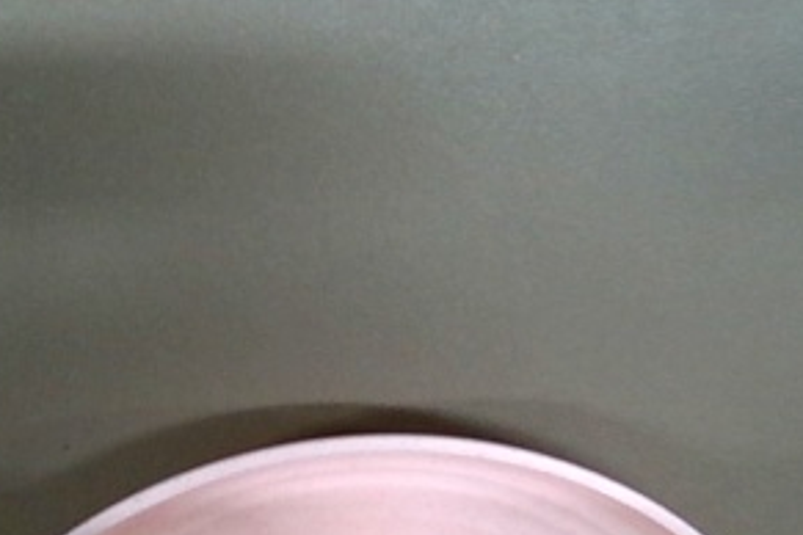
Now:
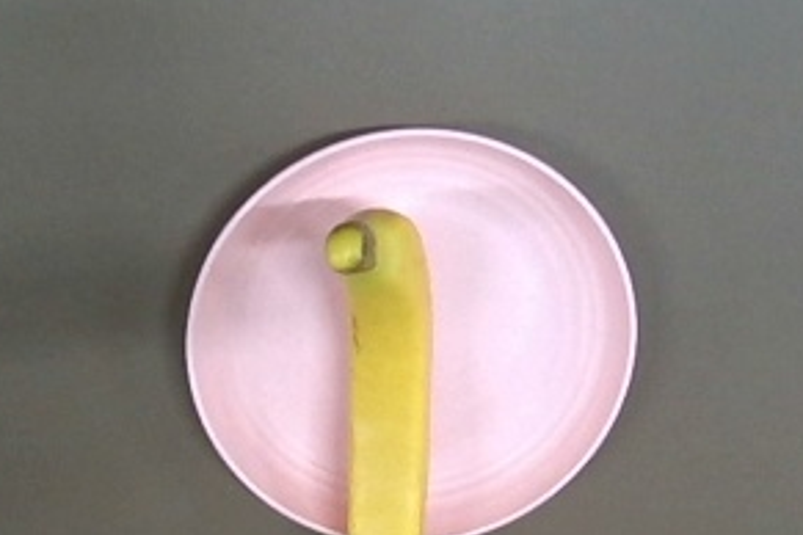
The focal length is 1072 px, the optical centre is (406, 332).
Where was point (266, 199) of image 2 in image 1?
out of view
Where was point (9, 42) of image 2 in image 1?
out of view
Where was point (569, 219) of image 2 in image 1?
out of view
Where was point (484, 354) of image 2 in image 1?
out of view
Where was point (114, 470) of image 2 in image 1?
out of view
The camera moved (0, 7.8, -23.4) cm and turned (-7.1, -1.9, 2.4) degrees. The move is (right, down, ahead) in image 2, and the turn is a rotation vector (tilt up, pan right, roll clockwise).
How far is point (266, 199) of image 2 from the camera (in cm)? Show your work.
In image 1: out of view, so can't triangulate
Depth: about 43.9 cm
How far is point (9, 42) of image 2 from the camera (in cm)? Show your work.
In image 1: out of view, so can't triangulate
Depth: about 42.5 cm
